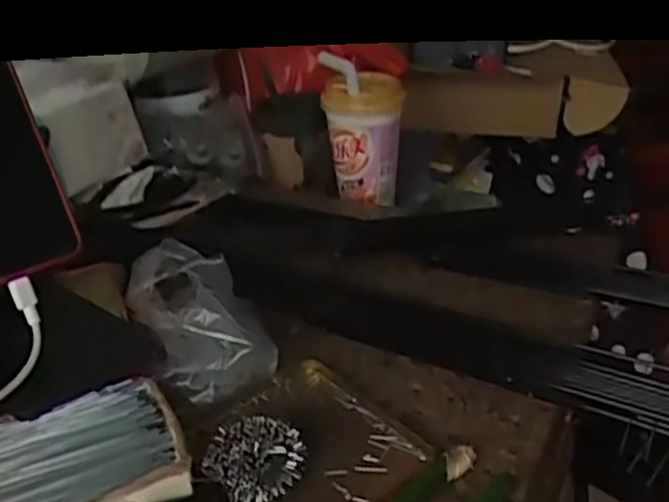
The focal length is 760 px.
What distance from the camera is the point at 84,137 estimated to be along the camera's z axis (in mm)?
664

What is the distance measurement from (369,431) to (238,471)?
78 millimetres

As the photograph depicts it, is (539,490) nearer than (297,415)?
Yes

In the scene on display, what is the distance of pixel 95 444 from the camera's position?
385 mm

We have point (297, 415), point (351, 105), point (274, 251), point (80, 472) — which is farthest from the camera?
point (351, 105)

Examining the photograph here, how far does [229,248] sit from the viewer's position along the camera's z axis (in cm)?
62.7

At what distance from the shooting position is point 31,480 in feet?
1.200

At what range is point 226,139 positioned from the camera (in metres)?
0.779

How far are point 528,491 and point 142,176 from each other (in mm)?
479

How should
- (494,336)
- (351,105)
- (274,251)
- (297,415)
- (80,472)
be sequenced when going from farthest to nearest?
(351,105) > (274,251) > (494,336) > (297,415) > (80,472)

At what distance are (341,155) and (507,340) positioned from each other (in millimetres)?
350

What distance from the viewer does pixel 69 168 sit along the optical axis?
0.660 m

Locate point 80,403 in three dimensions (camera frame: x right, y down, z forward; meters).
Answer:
(-0.135, 0.081, 0.410)

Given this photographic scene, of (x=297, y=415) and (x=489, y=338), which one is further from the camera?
(x=489, y=338)

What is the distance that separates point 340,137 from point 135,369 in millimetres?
382

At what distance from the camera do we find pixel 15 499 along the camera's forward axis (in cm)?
35.6

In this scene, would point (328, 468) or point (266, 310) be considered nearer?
point (328, 468)

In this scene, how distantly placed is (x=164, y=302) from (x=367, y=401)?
0.155 m

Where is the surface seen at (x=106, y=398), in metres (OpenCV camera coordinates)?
(-0.122, 0.079, 0.411)

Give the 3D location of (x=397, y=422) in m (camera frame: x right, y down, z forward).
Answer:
(0.035, 0.094, 0.418)

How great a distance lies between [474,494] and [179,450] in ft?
0.483

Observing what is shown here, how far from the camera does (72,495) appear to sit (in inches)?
14.10

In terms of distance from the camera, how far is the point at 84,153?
667mm
